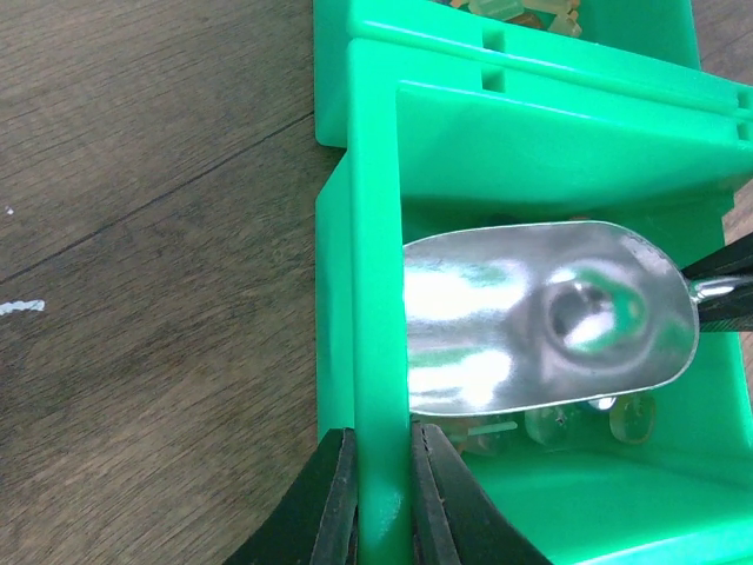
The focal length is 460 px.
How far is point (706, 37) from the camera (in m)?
0.270
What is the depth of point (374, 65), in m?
0.100
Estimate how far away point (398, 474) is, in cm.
8.5
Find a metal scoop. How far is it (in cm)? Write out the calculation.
Location: (534, 314)
Edge pixels: (574, 221), (586, 401)
Size in pixels = sqrt((586 - 574)^2 + (401 - 221)^2) = 180 px
True size: about 6.0 cm
Depth = focal length * true size / size in pixels = 460 * 6.0 / 180 = 15.3 cm
